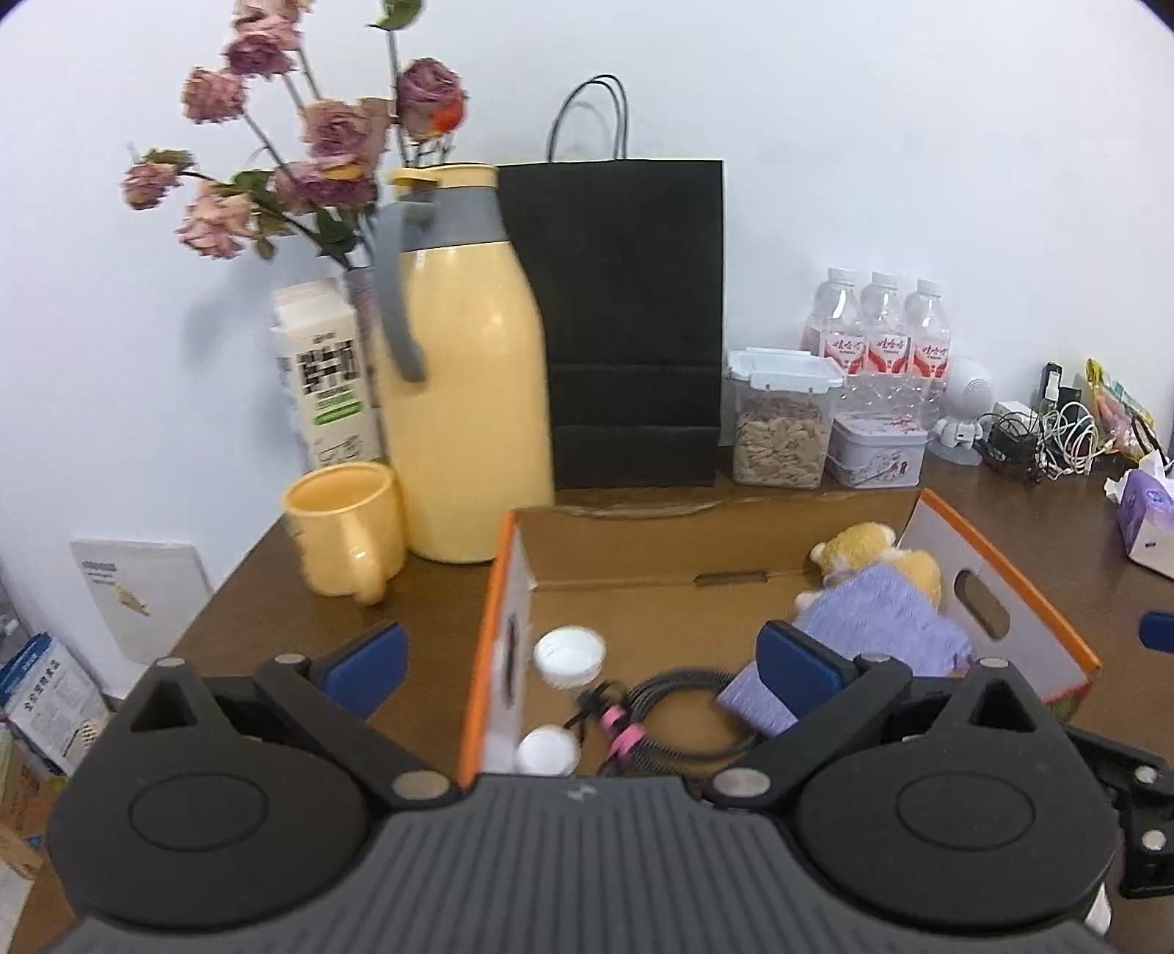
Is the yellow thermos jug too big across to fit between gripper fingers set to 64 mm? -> yes
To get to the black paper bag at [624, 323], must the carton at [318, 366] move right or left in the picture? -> right
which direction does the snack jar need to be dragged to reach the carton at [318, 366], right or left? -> left
